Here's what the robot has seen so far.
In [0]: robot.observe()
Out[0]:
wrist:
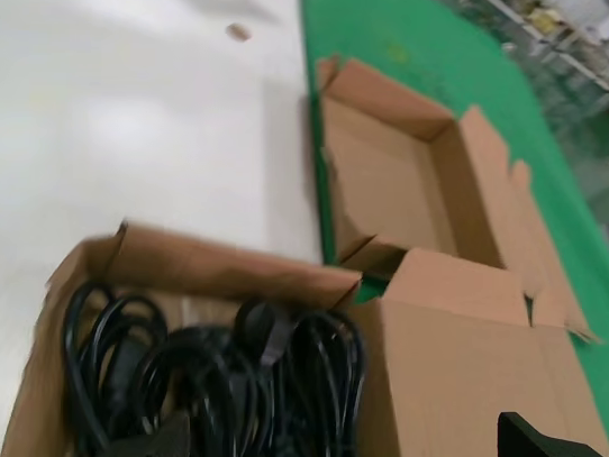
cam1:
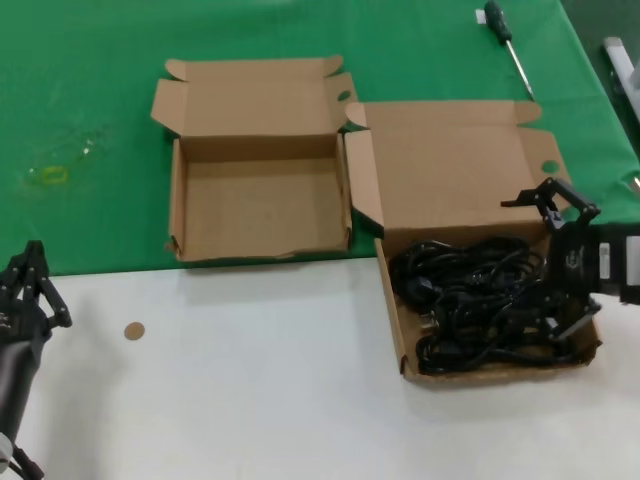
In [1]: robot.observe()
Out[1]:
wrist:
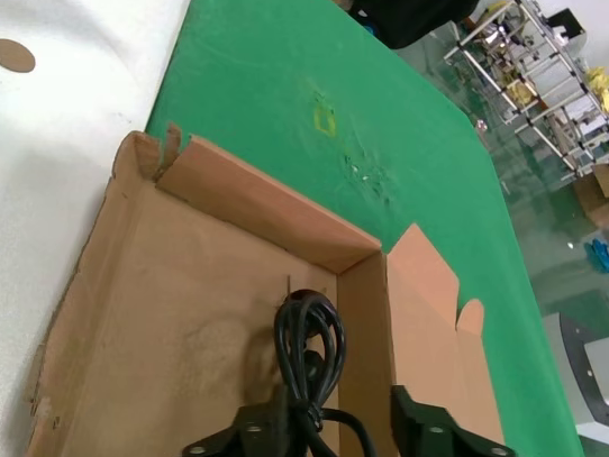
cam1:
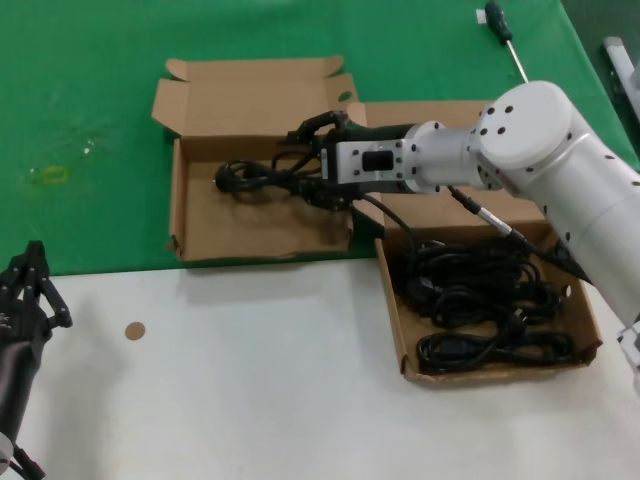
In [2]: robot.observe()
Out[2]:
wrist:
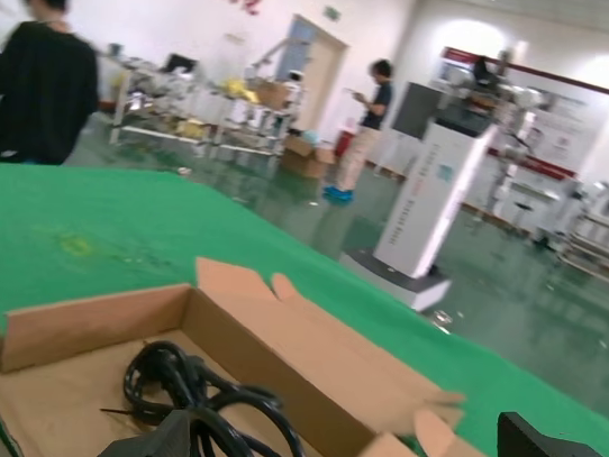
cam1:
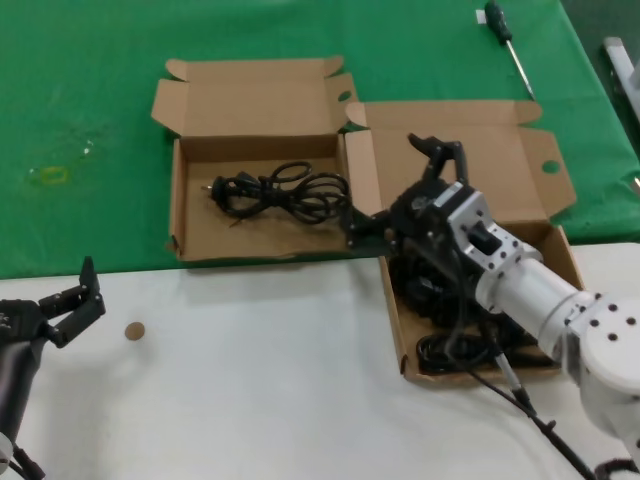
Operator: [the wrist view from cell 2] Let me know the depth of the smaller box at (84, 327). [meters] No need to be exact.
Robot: 0.37 m.
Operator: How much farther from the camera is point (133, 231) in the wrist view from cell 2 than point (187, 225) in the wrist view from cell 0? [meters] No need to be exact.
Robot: 0.31 m.
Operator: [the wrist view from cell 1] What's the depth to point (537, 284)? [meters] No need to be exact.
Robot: 3.07 m.
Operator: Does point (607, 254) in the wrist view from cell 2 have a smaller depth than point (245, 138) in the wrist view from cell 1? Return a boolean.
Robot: False
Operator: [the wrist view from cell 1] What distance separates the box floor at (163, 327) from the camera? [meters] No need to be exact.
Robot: 0.26 m.
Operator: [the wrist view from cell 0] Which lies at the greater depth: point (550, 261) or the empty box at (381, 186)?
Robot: Point (550, 261).
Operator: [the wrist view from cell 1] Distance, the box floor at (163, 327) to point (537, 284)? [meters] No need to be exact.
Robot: 3.32 m.
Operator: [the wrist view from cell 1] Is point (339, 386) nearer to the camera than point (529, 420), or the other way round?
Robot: Point (339, 386).
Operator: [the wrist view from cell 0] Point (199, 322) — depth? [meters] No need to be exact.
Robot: 0.30 m.
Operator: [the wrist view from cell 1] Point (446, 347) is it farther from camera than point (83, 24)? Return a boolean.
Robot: True
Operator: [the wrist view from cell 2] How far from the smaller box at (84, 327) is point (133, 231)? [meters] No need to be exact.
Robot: 0.30 m.
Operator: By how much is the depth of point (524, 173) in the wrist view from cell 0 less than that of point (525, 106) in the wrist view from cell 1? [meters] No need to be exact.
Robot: 3.64 m.
